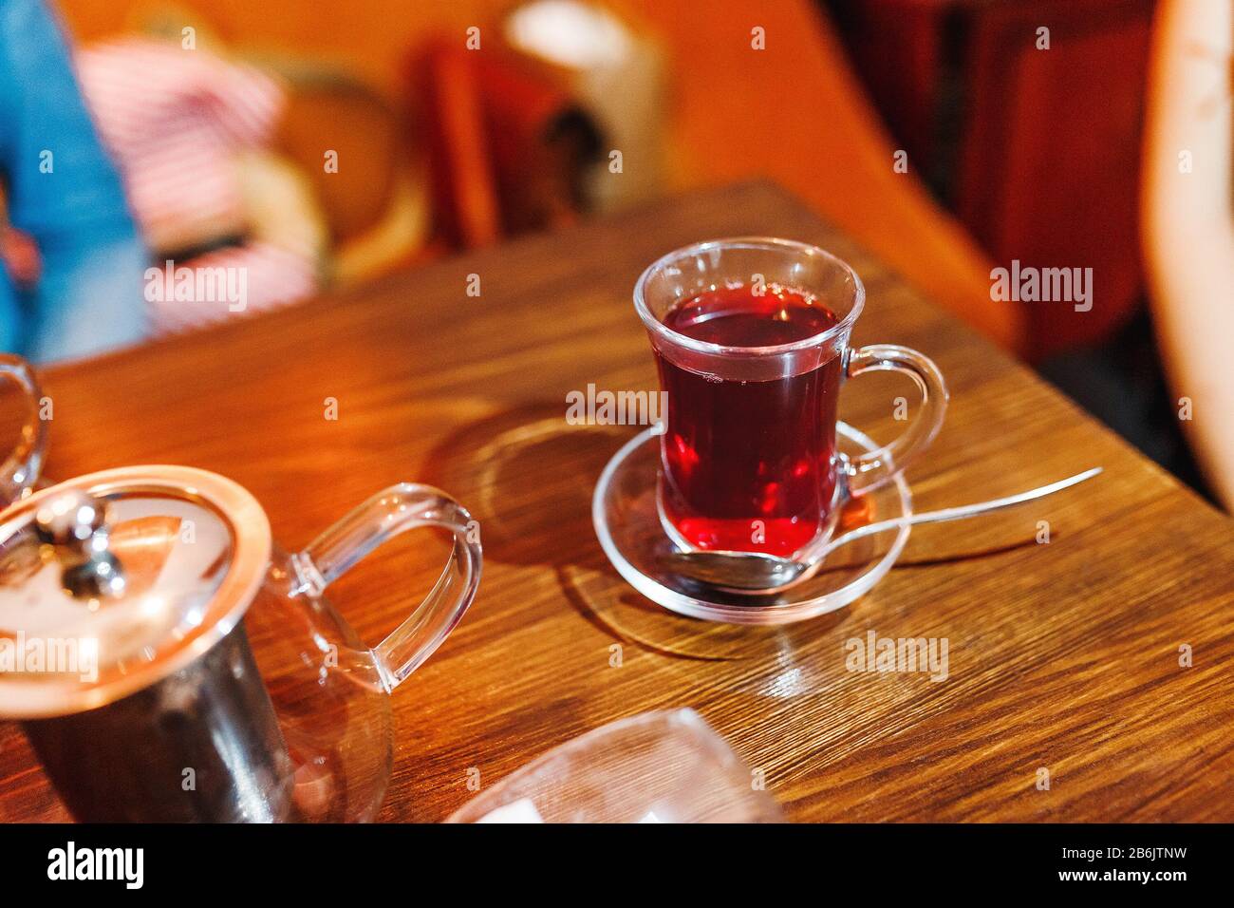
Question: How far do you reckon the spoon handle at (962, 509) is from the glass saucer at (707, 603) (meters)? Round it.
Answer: 0.10 meters

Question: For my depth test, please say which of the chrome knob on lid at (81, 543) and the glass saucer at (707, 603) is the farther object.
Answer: the glass saucer

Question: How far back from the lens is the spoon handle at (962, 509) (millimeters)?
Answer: 558 millimeters

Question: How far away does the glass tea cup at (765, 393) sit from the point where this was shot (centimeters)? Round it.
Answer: 52 centimeters

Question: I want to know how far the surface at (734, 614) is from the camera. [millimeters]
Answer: 533 millimeters

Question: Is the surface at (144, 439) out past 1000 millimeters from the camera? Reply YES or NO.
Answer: NO

